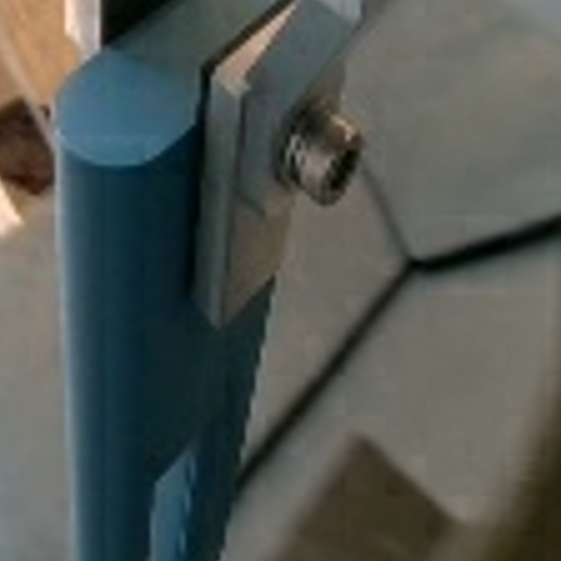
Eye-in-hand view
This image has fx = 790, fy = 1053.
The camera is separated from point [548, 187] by 16.6 inches.
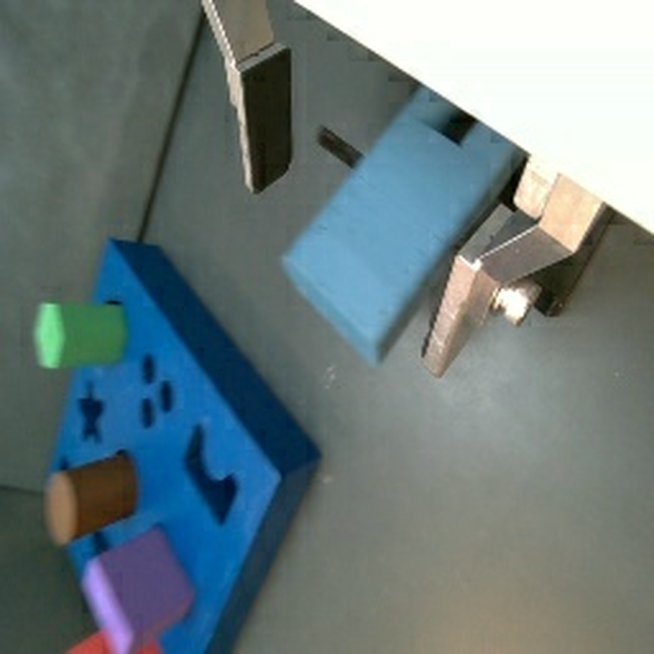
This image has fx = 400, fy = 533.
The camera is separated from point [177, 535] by 11.7 inches.
